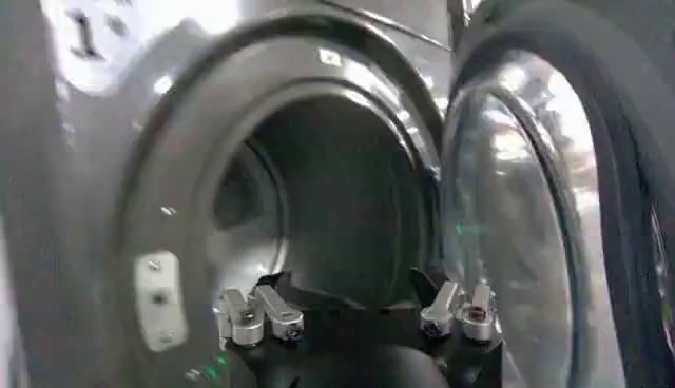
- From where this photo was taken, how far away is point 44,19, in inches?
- Approximately 10.1 in.
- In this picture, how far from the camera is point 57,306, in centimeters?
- Approximately 26.4 cm.
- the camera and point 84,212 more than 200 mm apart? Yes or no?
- Yes.
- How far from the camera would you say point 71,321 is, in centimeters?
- Approximately 26.8 cm.
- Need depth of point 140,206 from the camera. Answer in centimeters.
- Approximately 29.6 cm.
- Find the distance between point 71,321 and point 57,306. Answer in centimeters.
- Approximately 1.5 cm.
